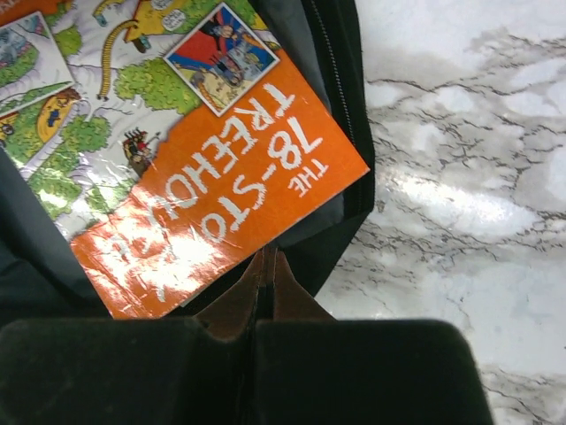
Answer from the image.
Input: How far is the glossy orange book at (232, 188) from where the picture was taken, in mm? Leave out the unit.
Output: 152
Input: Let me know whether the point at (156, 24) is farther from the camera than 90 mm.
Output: Yes
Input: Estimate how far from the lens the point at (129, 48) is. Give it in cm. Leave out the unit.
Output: 15.3
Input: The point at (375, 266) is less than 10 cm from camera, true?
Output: No
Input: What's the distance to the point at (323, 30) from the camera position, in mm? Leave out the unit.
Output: 186
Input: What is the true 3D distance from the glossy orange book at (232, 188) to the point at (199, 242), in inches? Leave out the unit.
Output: 1.1
